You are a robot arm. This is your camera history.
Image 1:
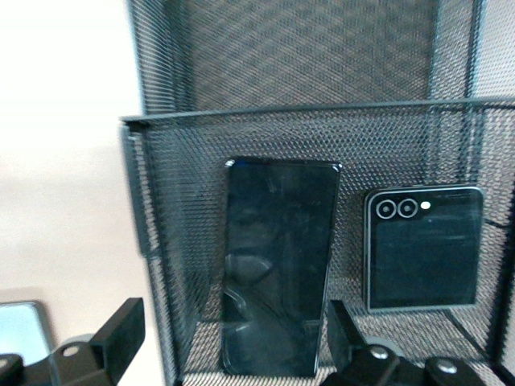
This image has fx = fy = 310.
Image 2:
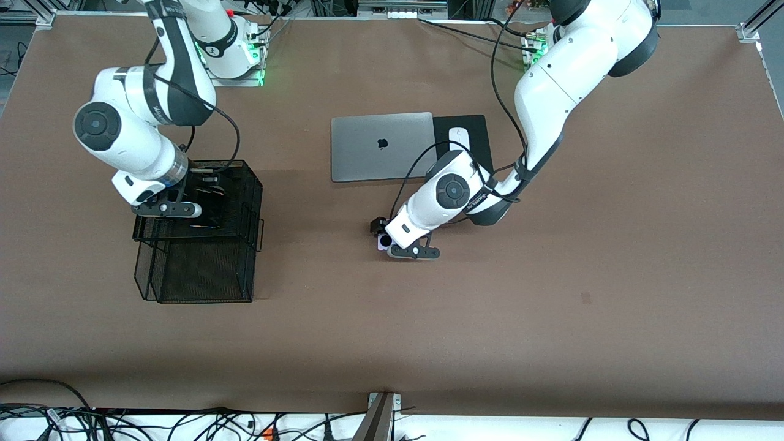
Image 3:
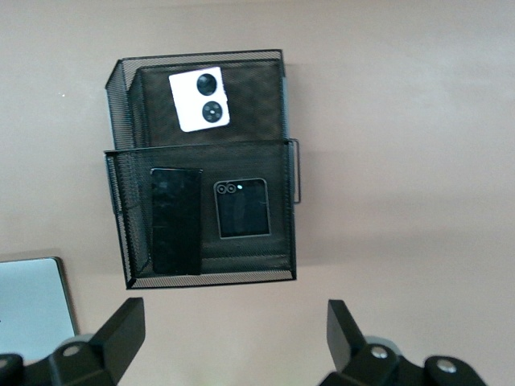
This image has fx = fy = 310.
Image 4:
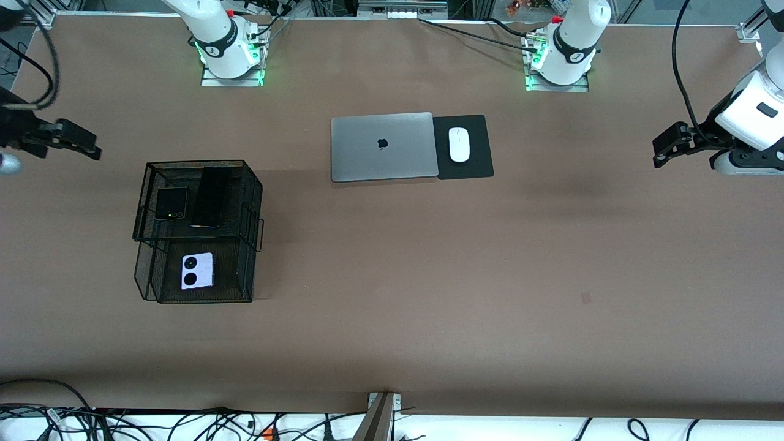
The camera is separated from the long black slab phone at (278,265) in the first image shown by 0.20 m.
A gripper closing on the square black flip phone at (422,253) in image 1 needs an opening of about 0.07 m.
